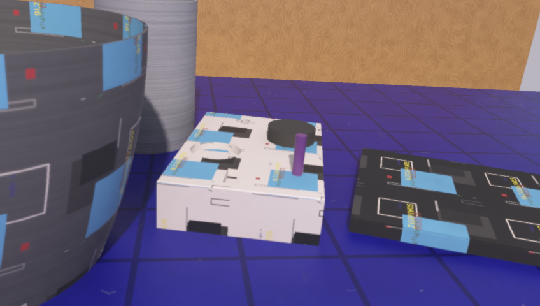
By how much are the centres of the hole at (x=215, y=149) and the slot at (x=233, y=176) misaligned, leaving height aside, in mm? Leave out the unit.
42
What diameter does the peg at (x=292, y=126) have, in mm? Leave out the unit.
34
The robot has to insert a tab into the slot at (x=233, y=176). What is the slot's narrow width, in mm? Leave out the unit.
9
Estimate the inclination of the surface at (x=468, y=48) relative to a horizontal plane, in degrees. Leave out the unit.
90
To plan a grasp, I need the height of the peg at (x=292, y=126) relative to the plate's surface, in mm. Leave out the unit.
10
